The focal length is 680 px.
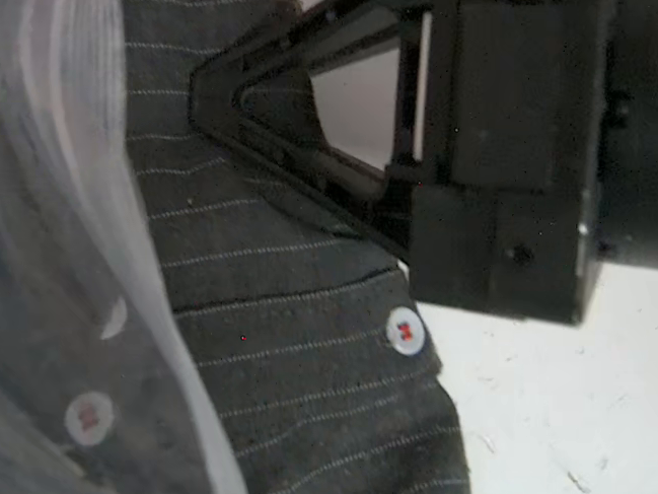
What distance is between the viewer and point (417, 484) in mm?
197

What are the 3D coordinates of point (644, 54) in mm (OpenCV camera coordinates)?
(53, -31, 120)

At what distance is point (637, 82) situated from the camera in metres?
0.120

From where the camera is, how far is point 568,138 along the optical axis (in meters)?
0.117

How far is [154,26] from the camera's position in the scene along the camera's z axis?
0.656 feet

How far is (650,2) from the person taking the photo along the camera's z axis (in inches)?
4.81

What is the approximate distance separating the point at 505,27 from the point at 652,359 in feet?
0.538

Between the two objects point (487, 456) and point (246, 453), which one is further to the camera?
point (487, 456)

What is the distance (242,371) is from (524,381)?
9.8 centimetres

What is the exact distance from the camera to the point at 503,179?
0.121m

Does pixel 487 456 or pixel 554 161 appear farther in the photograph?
pixel 487 456

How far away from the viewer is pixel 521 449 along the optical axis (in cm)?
22.7

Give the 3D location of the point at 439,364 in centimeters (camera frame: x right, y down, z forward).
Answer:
(3.1, 3.1, 20.9)

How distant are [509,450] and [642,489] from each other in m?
0.046

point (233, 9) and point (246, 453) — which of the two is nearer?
point (246, 453)

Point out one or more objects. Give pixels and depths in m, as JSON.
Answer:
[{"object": "folded shirt", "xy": [333, 405], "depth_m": 0.193}]

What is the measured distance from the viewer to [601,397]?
23.9 centimetres

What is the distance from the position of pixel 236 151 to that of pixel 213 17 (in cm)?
5.2
